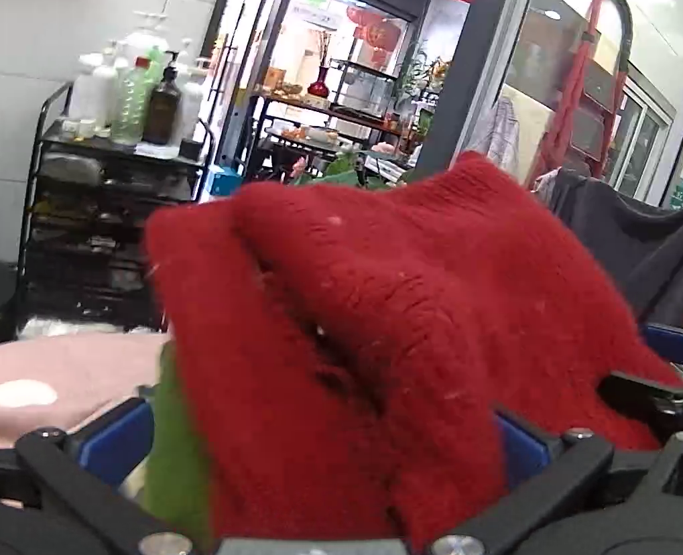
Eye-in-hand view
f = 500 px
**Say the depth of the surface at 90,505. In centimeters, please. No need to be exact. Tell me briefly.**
The surface at 90,505 lies at roughly 7 cm from the camera.

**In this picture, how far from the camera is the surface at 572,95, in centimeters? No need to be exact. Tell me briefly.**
From the viewpoint of this photo, the surface at 572,95 is 195 cm away.

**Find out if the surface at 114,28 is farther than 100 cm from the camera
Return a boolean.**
true

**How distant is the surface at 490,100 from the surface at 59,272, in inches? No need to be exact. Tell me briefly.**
Measured point to point, the surface at 59,272 and the surface at 490,100 are 72 in apart.

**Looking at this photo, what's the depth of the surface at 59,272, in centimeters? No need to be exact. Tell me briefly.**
The range from the camera to the surface at 59,272 is 94 cm.

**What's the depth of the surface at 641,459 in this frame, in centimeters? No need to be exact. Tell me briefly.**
The surface at 641,459 is at a depth of 8 cm.

